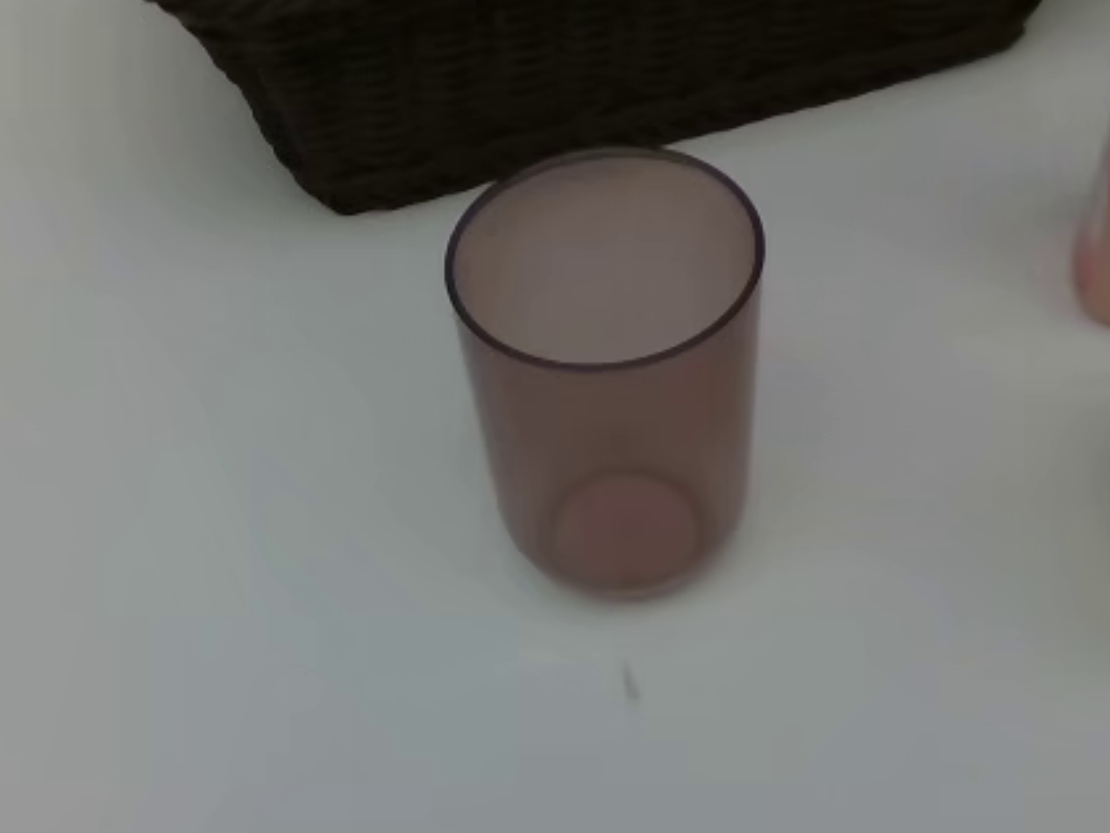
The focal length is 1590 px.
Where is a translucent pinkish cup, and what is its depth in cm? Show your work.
Position in the image: (601, 269)
Endpoints: (604, 151), (604, 592)
Size in the image = 592 - 151 = 441 px
True size ≈ 10.6 cm
Depth = focal length × true size / size in the image = 1590 × 10.6 / 441 = 38.2 cm
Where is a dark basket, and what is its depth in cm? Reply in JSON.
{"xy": [409, 72], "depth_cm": 44.7}
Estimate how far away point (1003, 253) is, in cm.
45.8
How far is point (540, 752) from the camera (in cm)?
38.2
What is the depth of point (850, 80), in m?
0.493
